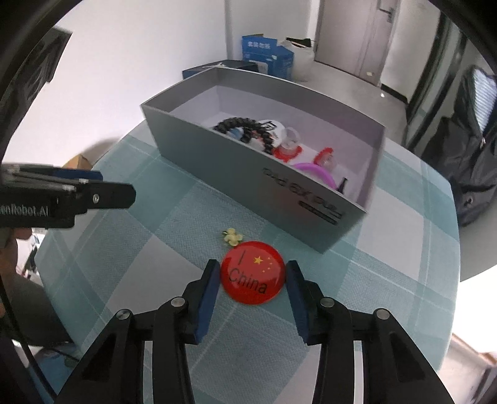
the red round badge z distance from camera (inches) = 4
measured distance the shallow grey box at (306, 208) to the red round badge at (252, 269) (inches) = 2
